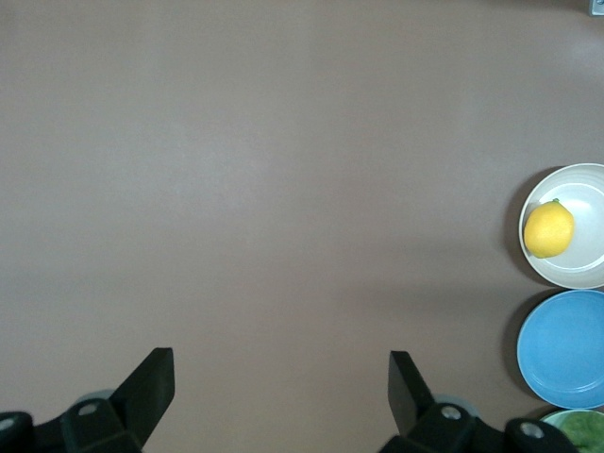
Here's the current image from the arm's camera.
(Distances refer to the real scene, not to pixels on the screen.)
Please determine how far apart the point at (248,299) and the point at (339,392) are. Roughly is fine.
About 223 mm
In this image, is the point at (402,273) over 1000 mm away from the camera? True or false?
False
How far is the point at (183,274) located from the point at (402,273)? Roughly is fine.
About 369 mm
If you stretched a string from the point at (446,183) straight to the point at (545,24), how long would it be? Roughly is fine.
About 290 mm
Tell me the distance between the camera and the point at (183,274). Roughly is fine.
About 621 mm
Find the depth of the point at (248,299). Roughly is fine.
About 621 mm
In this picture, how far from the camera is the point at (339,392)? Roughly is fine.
About 627 mm
